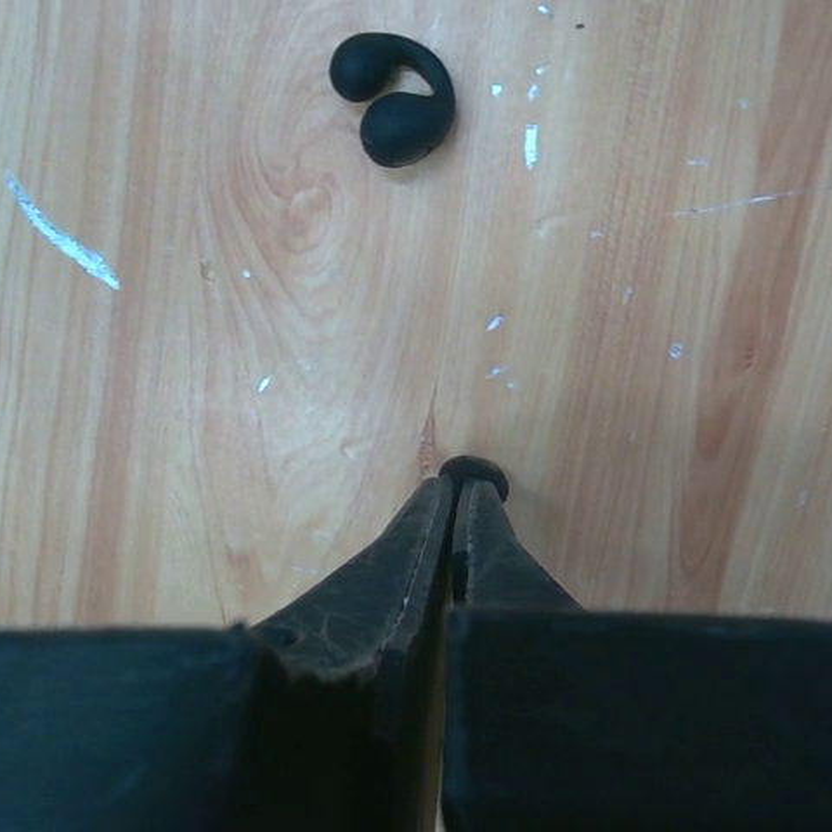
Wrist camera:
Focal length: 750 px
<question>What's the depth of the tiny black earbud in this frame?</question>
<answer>14.5 centimeters</answer>
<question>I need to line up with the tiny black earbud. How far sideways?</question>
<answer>0.8 centimeters to the left</answer>
